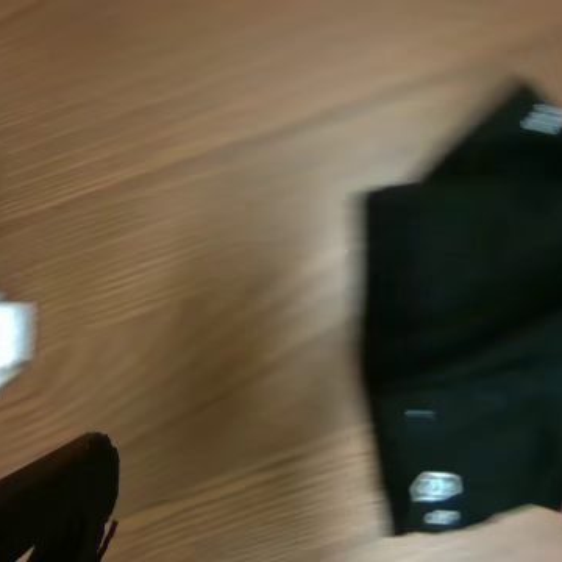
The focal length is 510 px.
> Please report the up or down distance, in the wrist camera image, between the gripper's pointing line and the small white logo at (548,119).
Up 2.1 cm
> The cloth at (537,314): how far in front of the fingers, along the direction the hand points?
19.6 cm
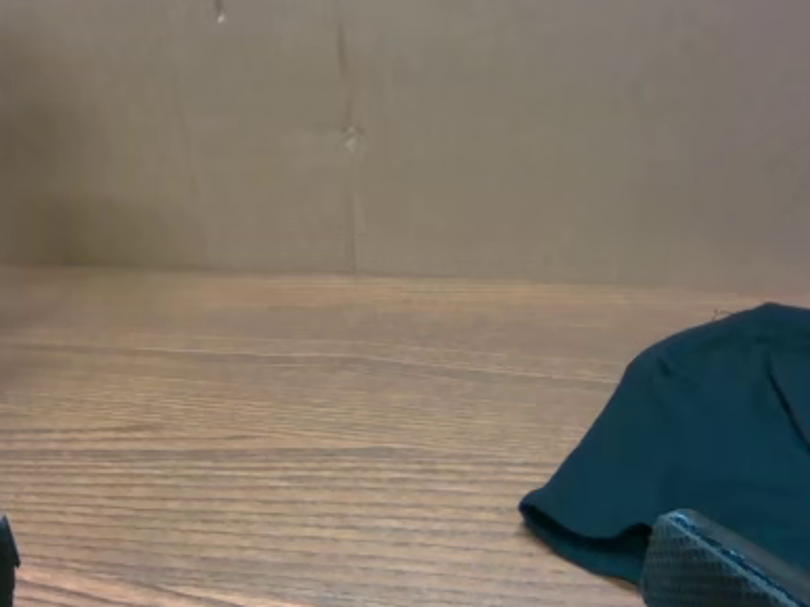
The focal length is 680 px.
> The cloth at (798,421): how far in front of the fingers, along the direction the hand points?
26.0 cm
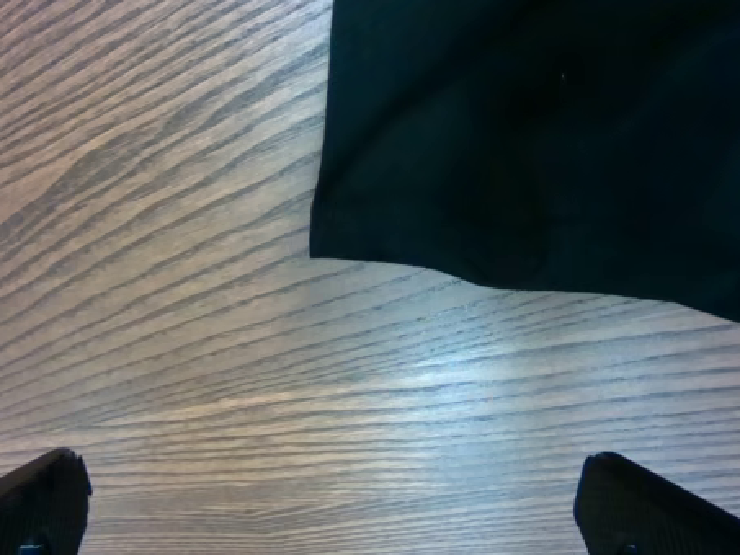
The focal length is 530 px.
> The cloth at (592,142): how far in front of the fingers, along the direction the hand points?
7.5 cm
